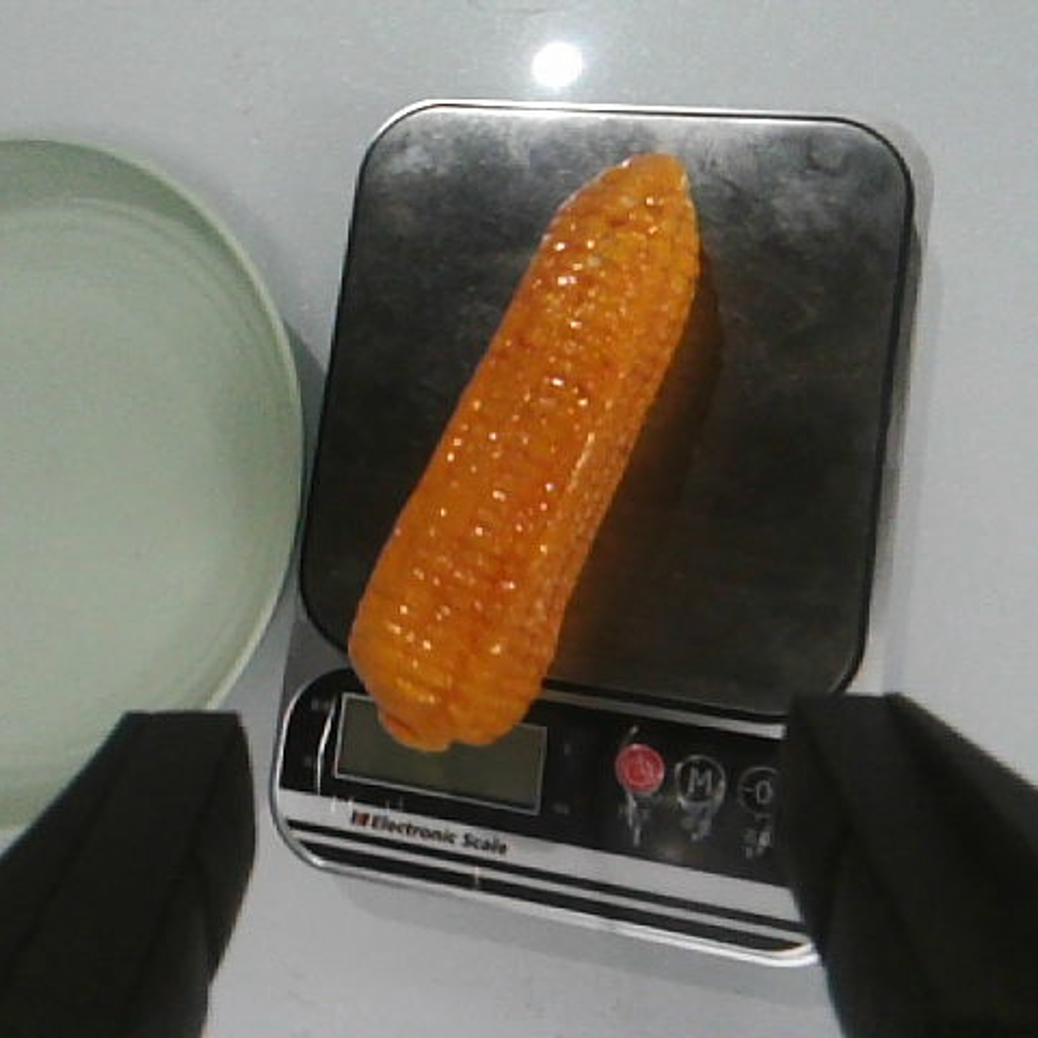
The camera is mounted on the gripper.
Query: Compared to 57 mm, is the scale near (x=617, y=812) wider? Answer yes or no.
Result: Yes.
